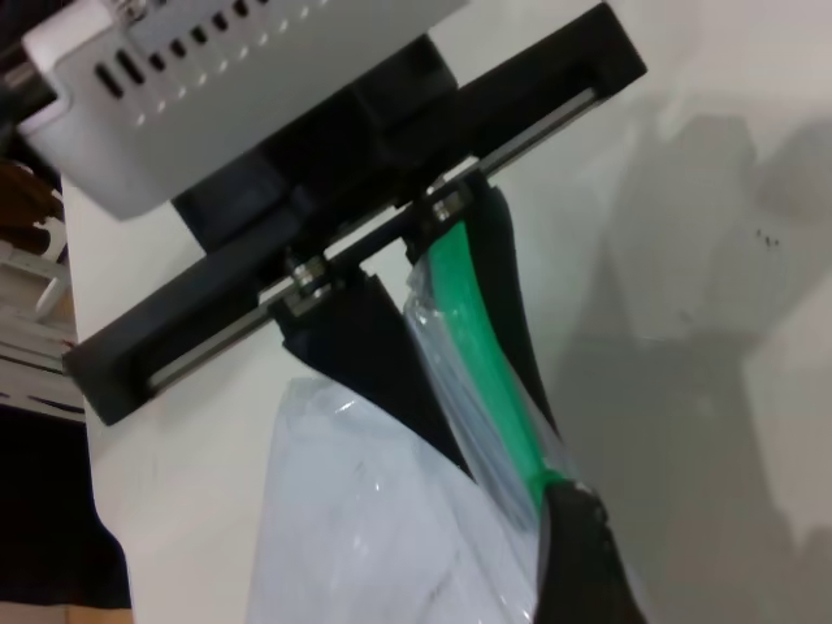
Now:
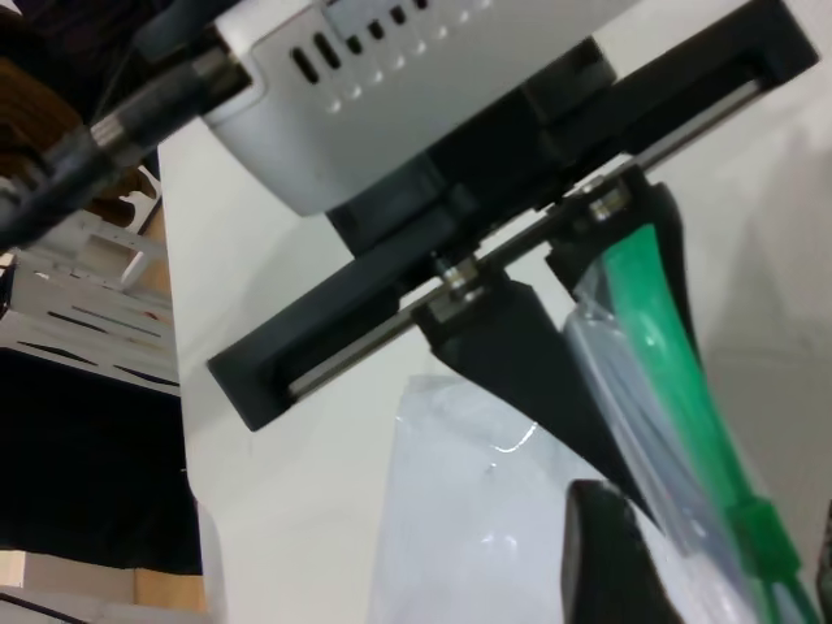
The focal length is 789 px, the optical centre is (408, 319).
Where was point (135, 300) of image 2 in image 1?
[51, 329]
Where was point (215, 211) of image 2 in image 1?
[119, 230]
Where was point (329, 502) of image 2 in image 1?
[228, 513]
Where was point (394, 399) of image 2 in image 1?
[289, 404]
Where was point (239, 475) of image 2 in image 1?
[143, 494]
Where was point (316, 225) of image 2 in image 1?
hidden
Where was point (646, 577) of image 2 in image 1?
on the gripper
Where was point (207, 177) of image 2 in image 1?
hidden
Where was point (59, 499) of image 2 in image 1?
out of view
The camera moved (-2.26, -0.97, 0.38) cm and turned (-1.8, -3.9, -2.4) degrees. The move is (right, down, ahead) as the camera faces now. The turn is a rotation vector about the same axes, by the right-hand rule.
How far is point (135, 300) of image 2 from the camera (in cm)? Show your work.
Same point in image 1: (51, 329)
Lens distortion: small
Without the rotation = (51, 329) rotated by (1.8, 3.9, 2.4) degrees = (114, 291)
Shift in x = 114 - 135 = -21 px
Pixels from centre = 114 - 408 = -294 px
Depth = (focal length × move right - pixels from centre × move ahead) / shift = (789 × (-2.26) - (-294) × 0.38) / (-21) = (-1783.14 - (-111.72)) / (-21) = -1671.42 / (-21) = 79.6 cm
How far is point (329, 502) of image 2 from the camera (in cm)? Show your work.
Same point in image 1: (228, 513)
Lens distortion: small
Without the rotation = (228, 513) rotated by (1.8, 3.9, 2.4) degrees = (278, 478)
Shift in x = 278 - 329 = -51 px
Pixels from centre = 278 - 408 = -130 px
Depth = (focal length × move right - pixels from centre × move ahead) / shift = (789 × (-2.26) - (-130) × 0.38) / (-51) = (-1783.14 - (-49.4)) / (-51) = -1733.74 / (-51) = 34.0 cm
